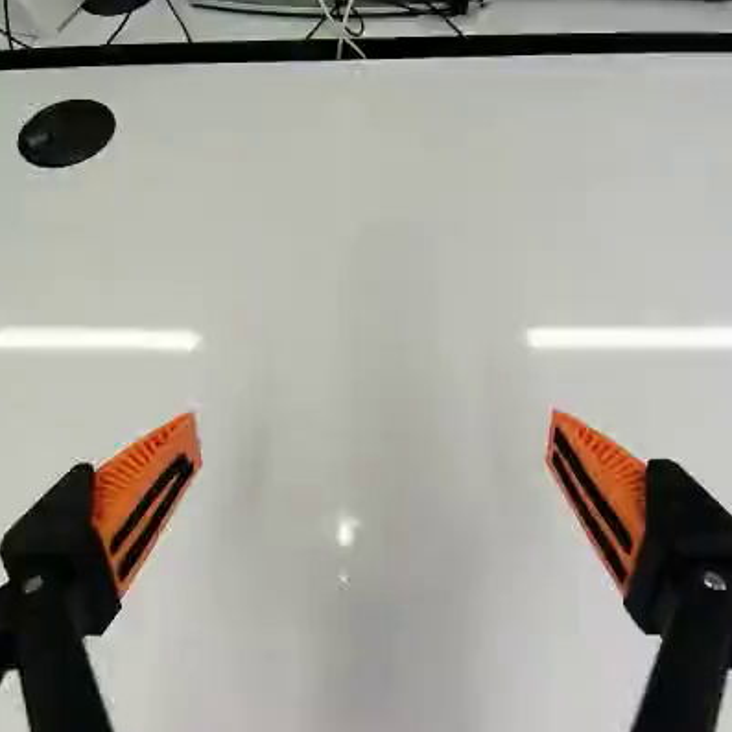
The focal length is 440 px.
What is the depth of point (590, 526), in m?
0.14
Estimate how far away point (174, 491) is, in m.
0.16
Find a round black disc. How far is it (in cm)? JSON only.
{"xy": [65, 133], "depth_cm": 40.9}
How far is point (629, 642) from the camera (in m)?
0.24
